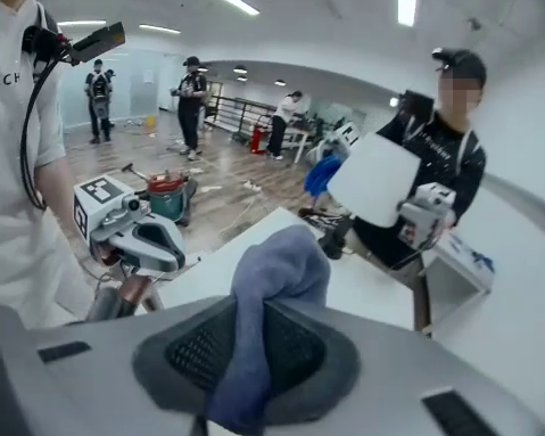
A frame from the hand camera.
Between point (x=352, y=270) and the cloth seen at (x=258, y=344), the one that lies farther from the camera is point (x=352, y=270).
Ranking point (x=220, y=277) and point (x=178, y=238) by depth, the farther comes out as point (x=220, y=277).
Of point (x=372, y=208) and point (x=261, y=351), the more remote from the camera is point (x=372, y=208).
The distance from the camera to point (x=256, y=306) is 9.3 centimeters.
